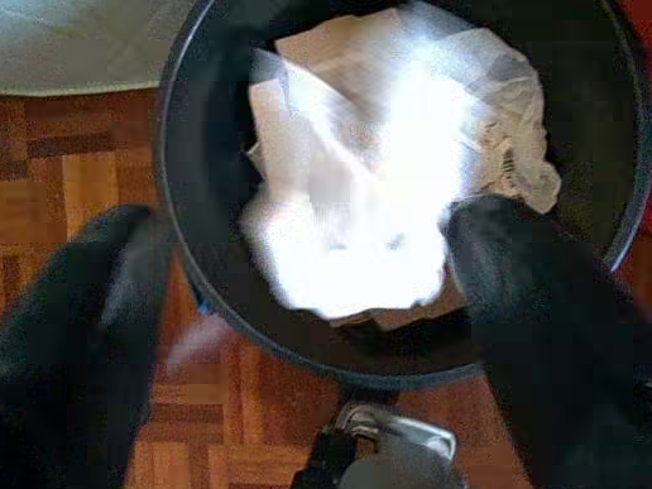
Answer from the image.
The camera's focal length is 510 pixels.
Operator: Which one's further back, the spot at (501, 281) or the spot at (447, 479)? Reply in plain English.
Robot: Out of the spot at (501, 281) and the spot at (447, 479), the one further from the camera is the spot at (447, 479).
Operator: Which one's further back, the spot at (72, 284) or the spot at (135, 178)? Reply in plain English.
Robot: Out of the spot at (72, 284) and the spot at (135, 178), the one further from the camera is the spot at (135, 178).
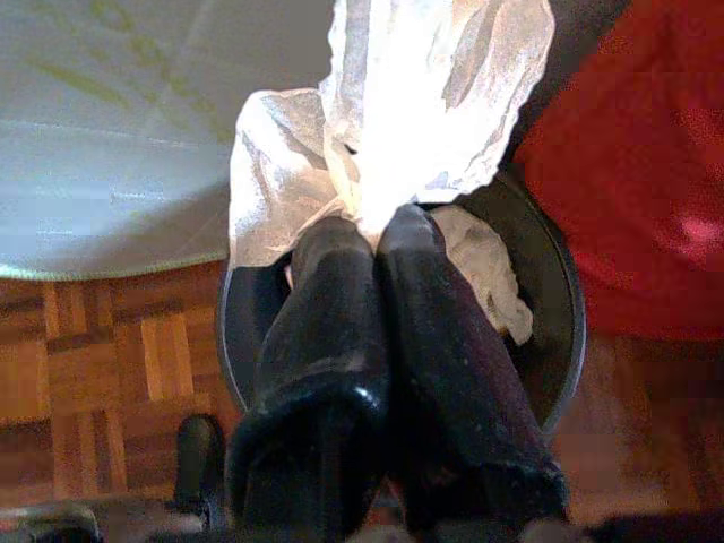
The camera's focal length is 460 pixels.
Operator: Which one's further back, the spot at (678, 241) or the crumpled white tissue located at (425, 102)? Reply in plain English.
Robot: Out of the spot at (678, 241) and the crumpled white tissue located at (425, 102), the one further from the camera is the spot at (678, 241).
Operator: Which one's further back, the spot at (113, 384) or the spot at (404, 84)? Reply in plain English.
Robot: Out of the spot at (113, 384) and the spot at (404, 84), the one further from the camera is the spot at (113, 384).
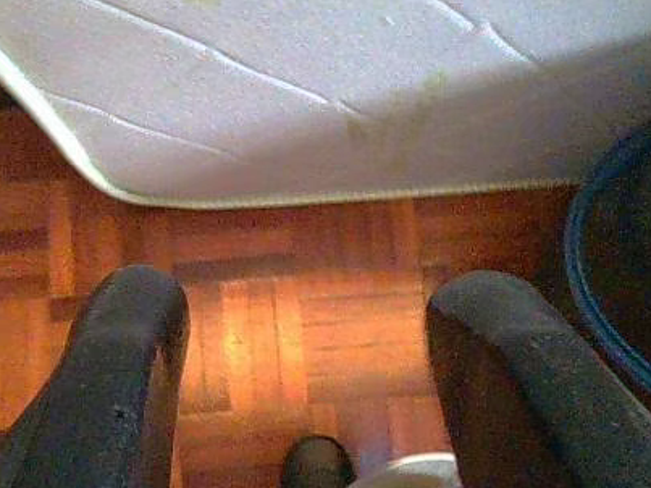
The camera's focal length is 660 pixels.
Operator: Which one's further back, the spot at (180, 320) or the spot at (149, 152)? Reply in plain English.
Robot: Out of the spot at (180, 320) and the spot at (149, 152), the one further from the camera is the spot at (149, 152).
Operator: Which one's further back, the spot at (301, 18) or the spot at (289, 112)? Reply in plain English.
Robot: Out of the spot at (301, 18) and the spot at (289, 112), the one further from the camera is the spot at (289, 112).
